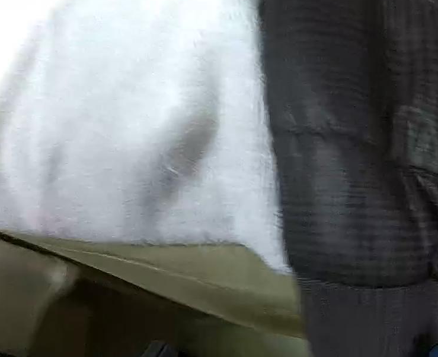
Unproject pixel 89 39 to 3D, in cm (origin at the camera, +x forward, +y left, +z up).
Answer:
(13.1, 5.3, 5.6)

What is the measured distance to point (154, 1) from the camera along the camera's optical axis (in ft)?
0.415

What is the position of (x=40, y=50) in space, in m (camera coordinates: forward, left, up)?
(0.140, 0.081, 0.058)

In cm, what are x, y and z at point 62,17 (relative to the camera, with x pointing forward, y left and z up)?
(14.0, 7.2, 7.3)

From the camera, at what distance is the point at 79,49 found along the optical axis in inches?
5.22

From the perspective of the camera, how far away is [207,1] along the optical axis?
0.119m

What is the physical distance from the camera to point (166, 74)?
11.8cm

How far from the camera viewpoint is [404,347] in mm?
86

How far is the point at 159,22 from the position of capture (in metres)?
0.121

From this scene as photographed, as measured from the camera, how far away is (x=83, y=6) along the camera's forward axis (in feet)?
0.455

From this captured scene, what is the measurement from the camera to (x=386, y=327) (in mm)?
87

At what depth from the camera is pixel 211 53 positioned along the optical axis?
113mm
